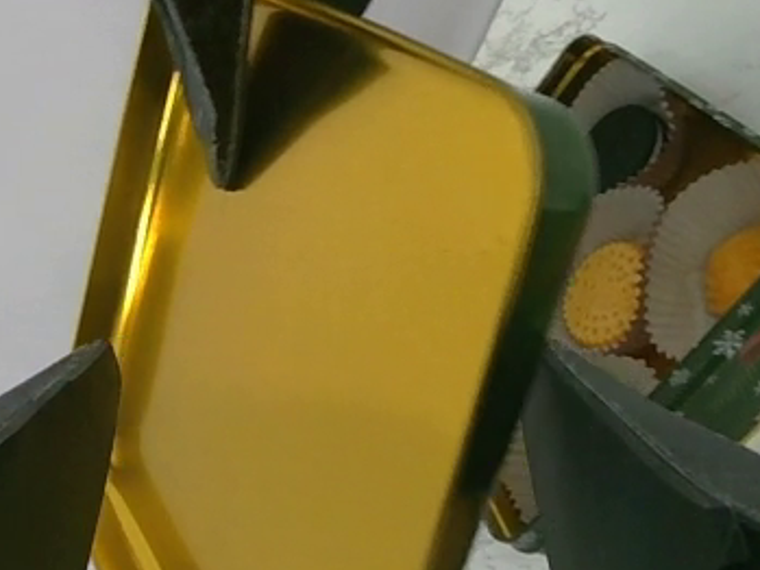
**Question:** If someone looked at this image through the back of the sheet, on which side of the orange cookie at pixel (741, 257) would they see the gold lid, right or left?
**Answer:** right

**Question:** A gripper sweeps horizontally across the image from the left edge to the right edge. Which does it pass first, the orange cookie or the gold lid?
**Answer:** the gold lid

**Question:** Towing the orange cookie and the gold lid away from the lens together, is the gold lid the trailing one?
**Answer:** yes

